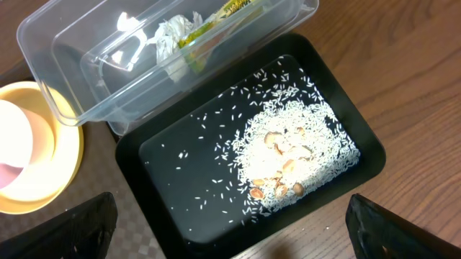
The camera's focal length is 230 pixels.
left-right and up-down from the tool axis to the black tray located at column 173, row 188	Left 7.4 centimeters, down 13.1 centimeters.
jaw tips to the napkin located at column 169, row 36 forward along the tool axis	24.5 centimeters.
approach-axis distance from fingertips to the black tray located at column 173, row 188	17.8 centimeters.
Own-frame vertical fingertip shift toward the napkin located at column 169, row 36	Up.
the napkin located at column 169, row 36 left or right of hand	Left.
